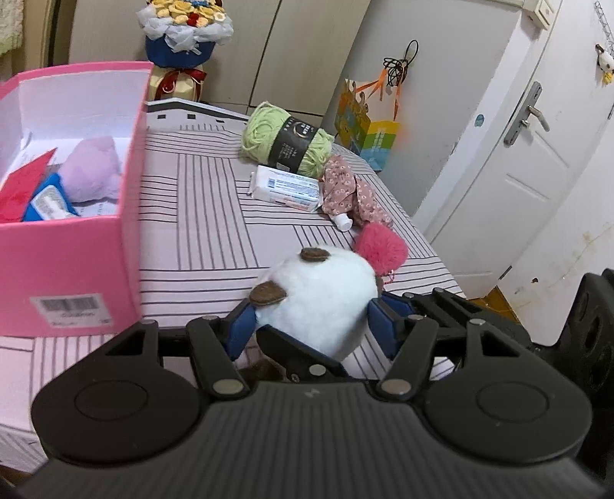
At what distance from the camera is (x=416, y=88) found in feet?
2.41

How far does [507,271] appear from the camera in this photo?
4.352 ft

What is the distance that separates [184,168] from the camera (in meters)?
0.33

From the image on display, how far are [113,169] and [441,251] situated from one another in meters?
0.98

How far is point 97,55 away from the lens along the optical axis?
23.13 inches

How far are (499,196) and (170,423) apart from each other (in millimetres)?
1043

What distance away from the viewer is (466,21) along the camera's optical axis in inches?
20.82

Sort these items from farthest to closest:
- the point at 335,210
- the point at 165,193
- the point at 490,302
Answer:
the point at 490,302
the point at 335,210
the point at 165,193

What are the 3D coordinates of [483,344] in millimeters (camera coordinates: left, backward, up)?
(-61, -81, -38)

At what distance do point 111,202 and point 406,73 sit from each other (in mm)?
876

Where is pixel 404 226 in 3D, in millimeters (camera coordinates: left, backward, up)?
(-140, -411, 15)

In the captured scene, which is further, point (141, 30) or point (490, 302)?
point (490, 302)

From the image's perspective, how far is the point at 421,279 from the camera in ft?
1.08

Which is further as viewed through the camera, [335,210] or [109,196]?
[335,210]

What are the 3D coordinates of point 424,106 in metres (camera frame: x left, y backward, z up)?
(-0.329, -0.717, 0.372)

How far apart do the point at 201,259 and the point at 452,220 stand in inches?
32.25

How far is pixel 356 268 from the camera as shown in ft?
0.52

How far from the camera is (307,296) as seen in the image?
14.2 cm

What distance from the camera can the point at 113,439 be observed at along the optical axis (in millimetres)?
36

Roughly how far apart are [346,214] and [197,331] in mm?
283

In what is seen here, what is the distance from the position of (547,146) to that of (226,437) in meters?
1.15

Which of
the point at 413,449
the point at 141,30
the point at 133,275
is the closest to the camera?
the point at 413,449

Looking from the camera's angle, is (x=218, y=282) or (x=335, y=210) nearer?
(x=218, y=282)
